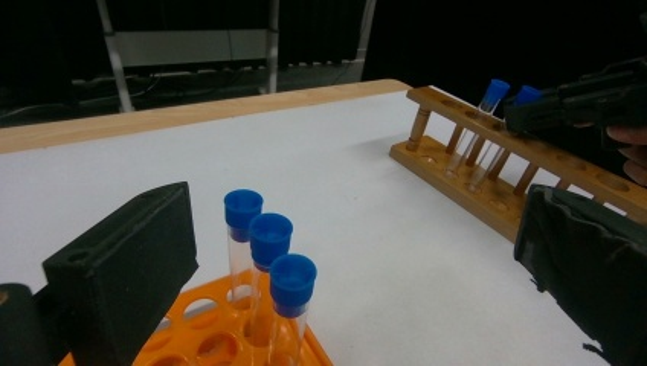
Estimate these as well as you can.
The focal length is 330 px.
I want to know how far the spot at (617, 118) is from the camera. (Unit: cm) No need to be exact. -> 23 centimeters
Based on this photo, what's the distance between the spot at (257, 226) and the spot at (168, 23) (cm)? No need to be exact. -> 196 centimeters
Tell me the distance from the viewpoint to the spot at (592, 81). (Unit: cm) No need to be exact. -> 27 centimeters
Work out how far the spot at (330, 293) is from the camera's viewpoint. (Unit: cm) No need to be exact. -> 24 centimeters
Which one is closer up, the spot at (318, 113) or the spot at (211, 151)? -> the spot at (211, 151)
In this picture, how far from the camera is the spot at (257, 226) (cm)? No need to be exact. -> 13 centimeters
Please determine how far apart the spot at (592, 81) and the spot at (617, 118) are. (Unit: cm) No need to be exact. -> 6 centimeters
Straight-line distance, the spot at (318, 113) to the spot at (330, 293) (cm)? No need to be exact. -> 30 centimeters
